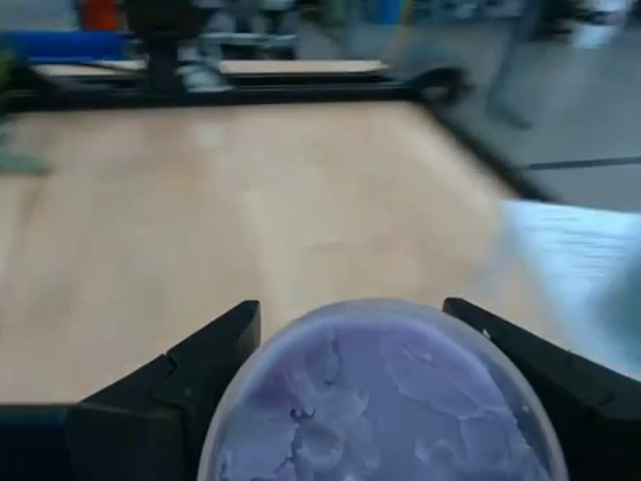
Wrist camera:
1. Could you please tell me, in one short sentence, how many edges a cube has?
A cube has twelve edges.
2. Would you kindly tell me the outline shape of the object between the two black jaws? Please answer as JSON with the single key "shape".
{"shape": "round"}
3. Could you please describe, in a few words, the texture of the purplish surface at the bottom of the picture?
Cracked, flaky and uneven
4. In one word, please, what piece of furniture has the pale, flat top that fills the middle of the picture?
Table
5. Which is the more distant of the low round lilac holder near (379, 401) and the spot at (464, 24)?
In terms of distance to the camera, between the low round lilac holder near (379, 401) and the spot at (464, 24) the larger belongs to the spot at (464, 24).
